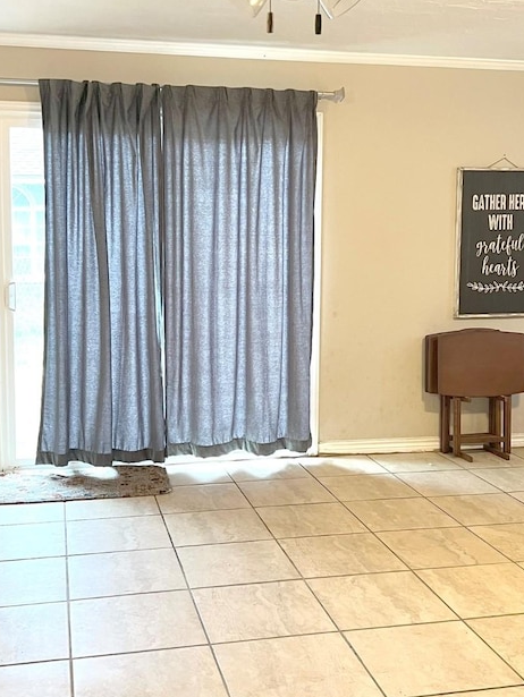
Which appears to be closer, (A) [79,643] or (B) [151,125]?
(A) [79,643]

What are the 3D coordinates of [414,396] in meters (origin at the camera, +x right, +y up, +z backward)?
(0.88, -0.27, -4.68)

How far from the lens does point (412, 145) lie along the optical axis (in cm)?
447

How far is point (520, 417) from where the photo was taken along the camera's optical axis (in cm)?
486

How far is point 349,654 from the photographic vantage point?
2.49m

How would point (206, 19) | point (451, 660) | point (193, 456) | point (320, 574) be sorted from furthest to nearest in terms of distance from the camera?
point (193, 456)
point (206, 19)
point (320, 574)
point (451, 660)

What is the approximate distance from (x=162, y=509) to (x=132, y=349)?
0.84 metres

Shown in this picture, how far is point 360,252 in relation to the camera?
448 cm

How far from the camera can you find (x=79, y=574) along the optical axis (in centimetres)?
301

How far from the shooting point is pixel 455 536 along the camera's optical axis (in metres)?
3.42

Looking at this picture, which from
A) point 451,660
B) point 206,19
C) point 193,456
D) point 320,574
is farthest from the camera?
point 193,456

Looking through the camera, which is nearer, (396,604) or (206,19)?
(396,604)

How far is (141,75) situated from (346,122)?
114cm

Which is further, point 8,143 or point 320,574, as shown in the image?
point 8,143

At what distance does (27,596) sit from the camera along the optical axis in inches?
111

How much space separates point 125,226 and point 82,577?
1759 millimetres

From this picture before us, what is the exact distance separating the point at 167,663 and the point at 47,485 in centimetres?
176

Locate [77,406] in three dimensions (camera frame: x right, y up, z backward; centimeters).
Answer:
(-93, -29, -404)

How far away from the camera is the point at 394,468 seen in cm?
437

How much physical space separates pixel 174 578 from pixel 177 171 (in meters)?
2.04

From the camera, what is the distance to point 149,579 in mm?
2953

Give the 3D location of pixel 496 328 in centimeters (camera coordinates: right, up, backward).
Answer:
(138, 12, -475)

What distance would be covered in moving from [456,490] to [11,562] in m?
2.14
